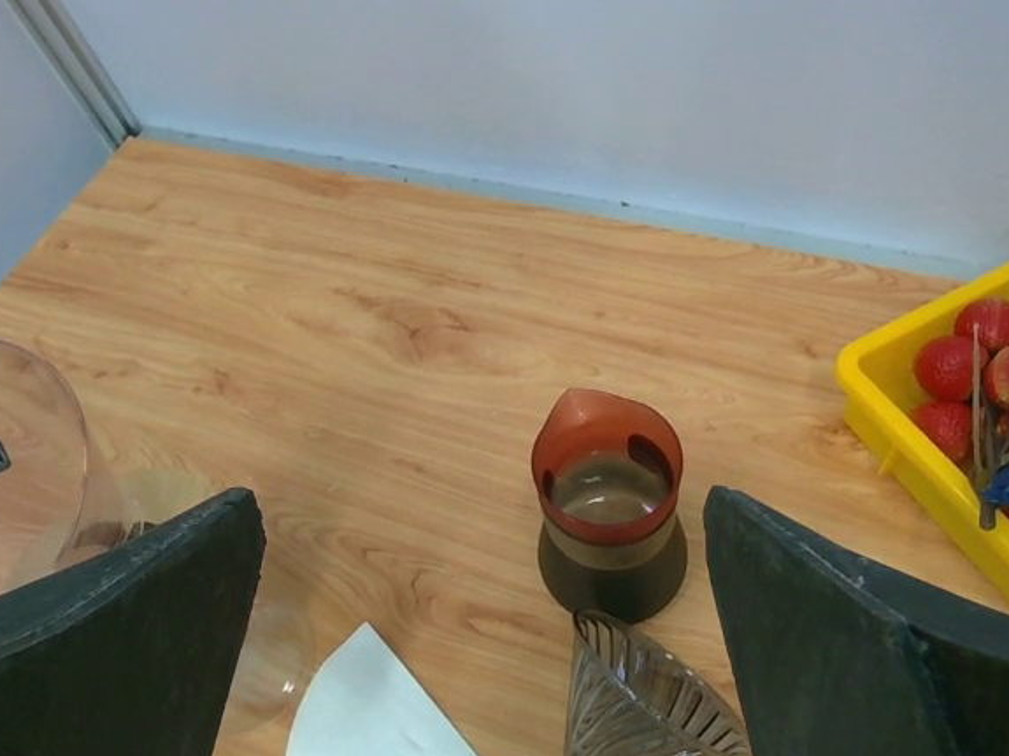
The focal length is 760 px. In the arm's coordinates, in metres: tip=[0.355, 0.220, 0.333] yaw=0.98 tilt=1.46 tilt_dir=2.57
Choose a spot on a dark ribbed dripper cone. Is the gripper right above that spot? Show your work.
Dark ribbed dripper cone: at (655, 732)
Going straight down, the gripper lands at: (566, 754)
Gap right in the picture ~ 0.044 m
Gap up in the picture ~ 0.002 m
Picture right, in the arm's axes = (cos(yaw), sin(yaw)) = (cos(0.98), sin(0.98)) = (0.557, 0.830)
Picture up, in the arm's axes = (-sin(yaw), cos(yaw)) = (-0.830, 0.557)
Move = gap right * picture right + gap up * picture up = 0.044 * (0.557, 0.830) + 0.002 * (-0.830, 0.557) = (0.023, 0.038) m
New position = tip + move = (0.355, 0.220) + (0.023, 0.038) = (0.378, 0.258) m
Distance to move = sqrt(0.023**2 + 0.038**2) = 0.044 m
Lined up (within 0.02 m)? 0.044 >= 0.02, so no
